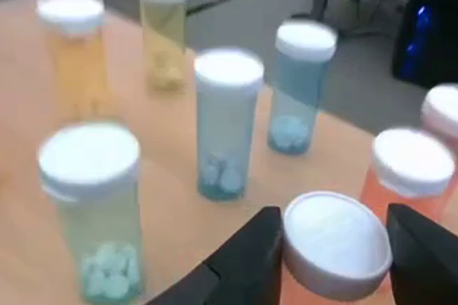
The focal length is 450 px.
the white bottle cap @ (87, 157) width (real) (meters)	0.03
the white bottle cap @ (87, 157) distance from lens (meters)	0.13
